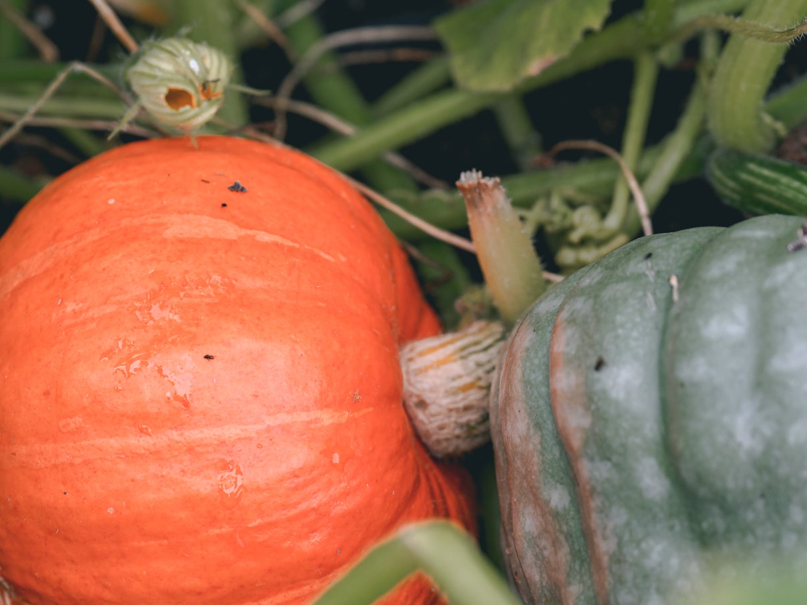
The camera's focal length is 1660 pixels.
Q: What distance separates the orange pumpkin at (189, 436) from the camera, in centimeters? Tell me briefly.
A: The camera is 51.6cm from the orange pumpkin at (189, 436).
Q: Please tell me how long the pumpkin stem at (500, 245) is. Measure in centimeters. Tell me briefly.
A: Best guess, 5.2cm.
Q: Looking at the pumpkin stem at (500, 245), how wide is it, in centimeters? Tell me briefly.
A: I'd estimate 1.9cm.
